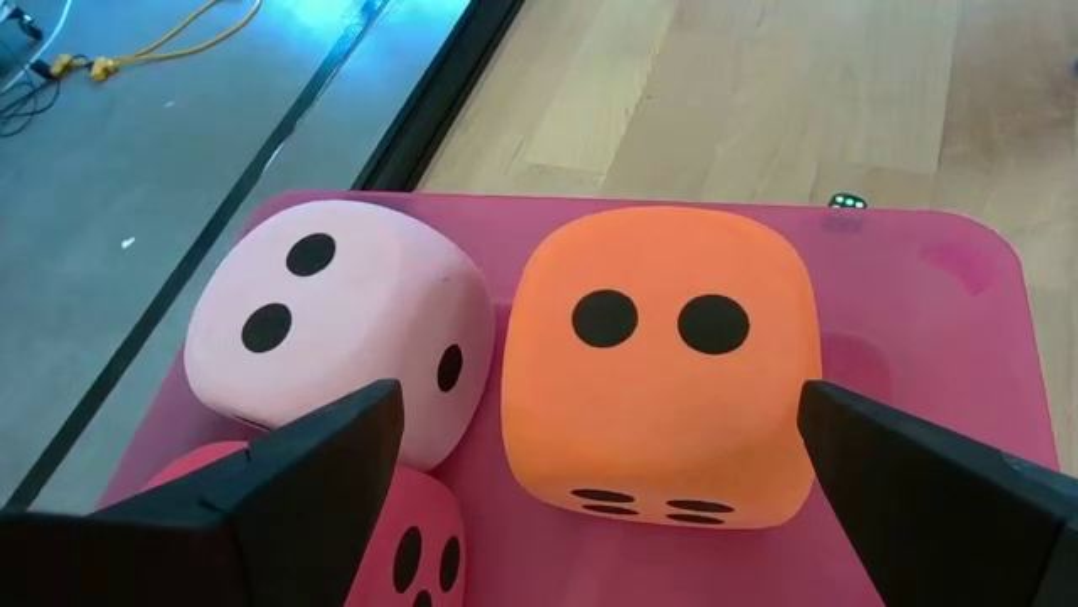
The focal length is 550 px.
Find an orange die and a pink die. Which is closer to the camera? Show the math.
Orange die: pixel (664, 338), depth ≈ 13.7 cm
Pink die: pixel (346, 300), depth ≈ 16.6 cm
Compare the depths: 13.7 < 16.6
Answer: orange die
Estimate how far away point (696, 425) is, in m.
0.127
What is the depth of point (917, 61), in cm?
28.3
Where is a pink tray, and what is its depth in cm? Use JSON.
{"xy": [930, 346], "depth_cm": 19.1}
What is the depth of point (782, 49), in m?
0.306
